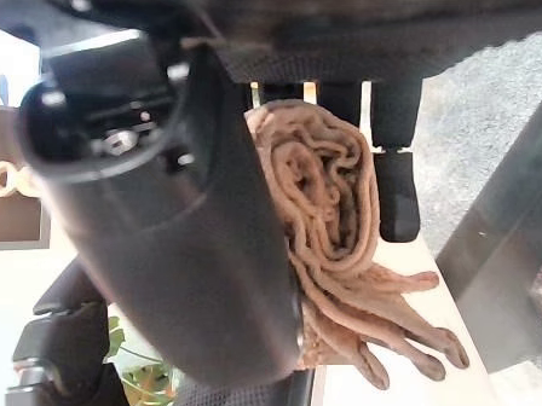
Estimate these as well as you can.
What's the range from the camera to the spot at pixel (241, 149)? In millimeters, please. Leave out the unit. 64
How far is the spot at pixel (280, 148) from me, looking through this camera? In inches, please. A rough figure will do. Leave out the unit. 4
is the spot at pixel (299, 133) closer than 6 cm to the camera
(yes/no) no
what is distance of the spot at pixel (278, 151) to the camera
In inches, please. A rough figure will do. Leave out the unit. 4
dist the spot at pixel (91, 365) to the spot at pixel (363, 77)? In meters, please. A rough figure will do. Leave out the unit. 0.17
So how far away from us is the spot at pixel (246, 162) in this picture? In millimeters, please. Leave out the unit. 66
